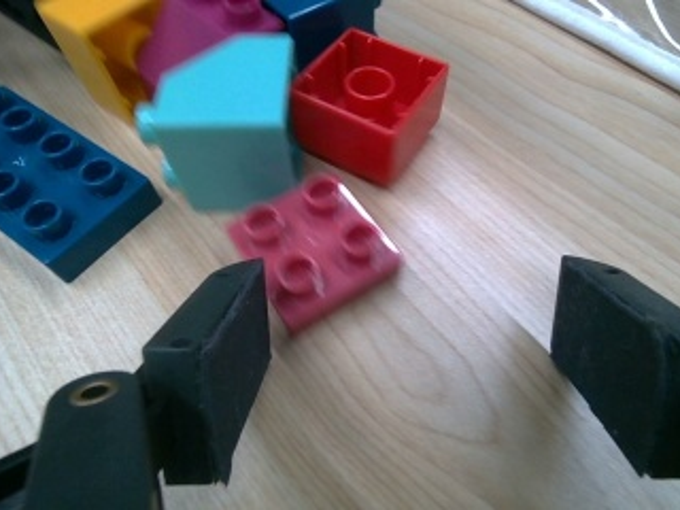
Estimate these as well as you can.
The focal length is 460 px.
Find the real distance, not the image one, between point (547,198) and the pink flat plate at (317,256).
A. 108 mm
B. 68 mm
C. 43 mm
B
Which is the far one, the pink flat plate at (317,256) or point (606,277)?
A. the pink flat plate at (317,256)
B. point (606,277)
A
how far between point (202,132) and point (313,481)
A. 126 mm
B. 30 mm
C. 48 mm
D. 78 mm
D
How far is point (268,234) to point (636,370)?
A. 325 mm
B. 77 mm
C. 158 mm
B
